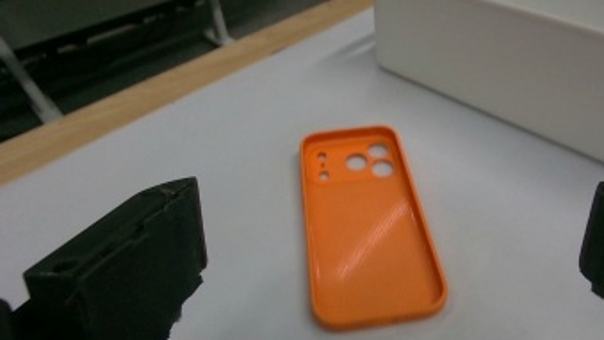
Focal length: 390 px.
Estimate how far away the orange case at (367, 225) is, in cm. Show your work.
Physical size ≈ 7.5 cm
Opposite edges: (308, 233), (424, 219)
Size in the image = sqrt((424 - 308)^2 + (233 - 219)^2) = 117 px
Depth = focal length * physical size / size in the image = 390 * 7.5 / 117 = 25.0 cm
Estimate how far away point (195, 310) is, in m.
0.21
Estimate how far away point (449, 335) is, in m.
0.20
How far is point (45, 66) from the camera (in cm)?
167.1
